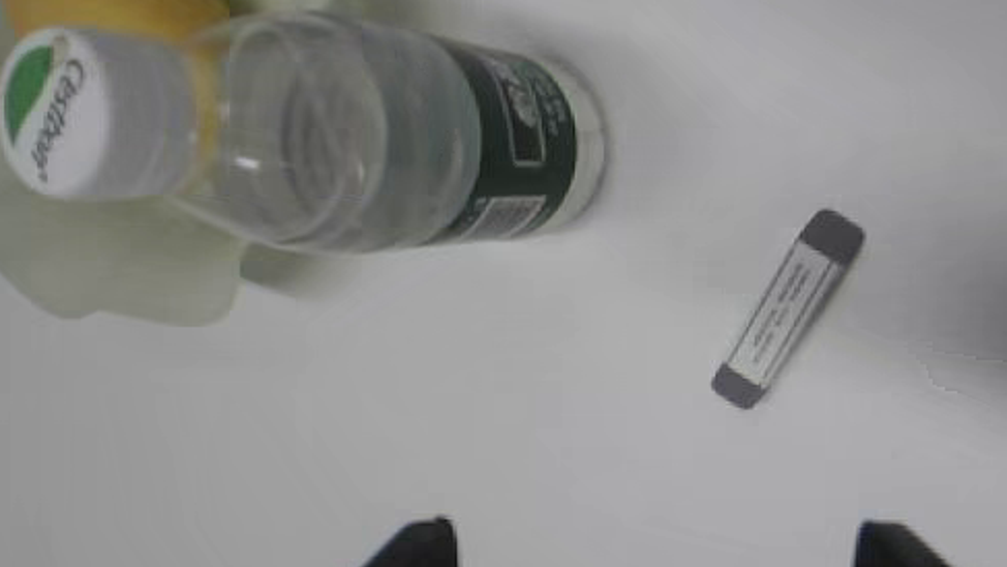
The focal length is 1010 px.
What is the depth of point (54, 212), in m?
0.378
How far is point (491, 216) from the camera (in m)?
0.275
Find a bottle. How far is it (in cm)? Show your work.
Location: (311, 133)
Edges: (301, 15), (301, 249)
Apparent span = 249 - 15 = 234 px
Actual span ~ 5.1 cm
Distance = focal length * actual span / apparent span = 1010 * 5.1 / 234 = 22.0 cm
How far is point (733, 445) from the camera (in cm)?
32.0
